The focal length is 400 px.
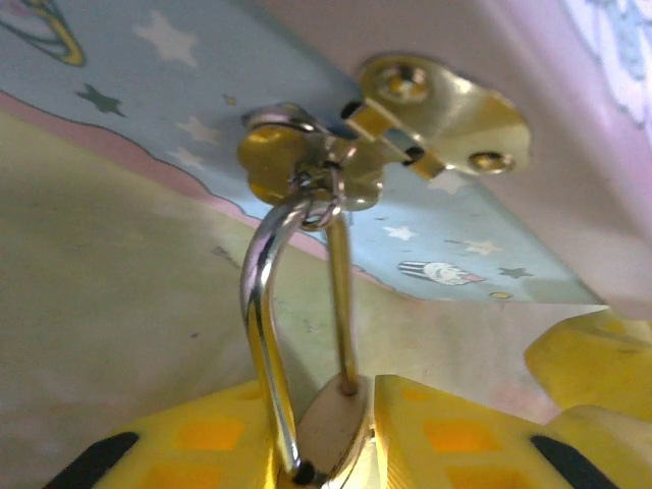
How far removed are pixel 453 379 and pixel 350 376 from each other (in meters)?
0.08

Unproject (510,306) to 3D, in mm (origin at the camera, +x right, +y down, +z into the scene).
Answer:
(82, 27, 177)

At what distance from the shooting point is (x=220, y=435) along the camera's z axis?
0.07 m

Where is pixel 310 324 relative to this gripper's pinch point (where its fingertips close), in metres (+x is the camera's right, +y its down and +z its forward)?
(-0.005, -0.008, 0.011)

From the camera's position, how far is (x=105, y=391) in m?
0.07

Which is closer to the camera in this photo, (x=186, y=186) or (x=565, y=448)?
(x=565, y=448)

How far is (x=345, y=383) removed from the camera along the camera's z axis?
0.08 metres

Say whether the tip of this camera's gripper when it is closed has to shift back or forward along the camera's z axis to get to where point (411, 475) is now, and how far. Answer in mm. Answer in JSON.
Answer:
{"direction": "back", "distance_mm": 38}

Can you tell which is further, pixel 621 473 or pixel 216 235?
pixel 216 235

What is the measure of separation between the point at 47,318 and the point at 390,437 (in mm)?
64

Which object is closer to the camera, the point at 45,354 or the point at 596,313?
the point at 45,354

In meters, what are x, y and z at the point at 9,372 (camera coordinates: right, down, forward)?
(-0.053, 0.021, 0.066)

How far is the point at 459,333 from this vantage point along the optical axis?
0.15m

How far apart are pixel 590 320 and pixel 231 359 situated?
0.279ft

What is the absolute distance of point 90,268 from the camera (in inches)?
2.95

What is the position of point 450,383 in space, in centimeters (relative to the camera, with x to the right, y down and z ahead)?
(4.5, 5.0, 14.4)

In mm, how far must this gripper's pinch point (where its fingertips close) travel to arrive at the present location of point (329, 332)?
16

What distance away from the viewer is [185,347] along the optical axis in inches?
3.36

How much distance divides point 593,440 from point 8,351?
3.96 inches

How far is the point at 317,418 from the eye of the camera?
78 mm

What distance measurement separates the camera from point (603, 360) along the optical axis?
0.09 meters

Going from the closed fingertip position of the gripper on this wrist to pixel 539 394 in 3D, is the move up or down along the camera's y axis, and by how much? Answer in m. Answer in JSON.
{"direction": "down", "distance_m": 0.042}

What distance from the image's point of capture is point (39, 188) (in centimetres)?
7.1

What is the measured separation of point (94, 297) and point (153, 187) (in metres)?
0.03

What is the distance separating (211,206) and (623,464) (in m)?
0.09
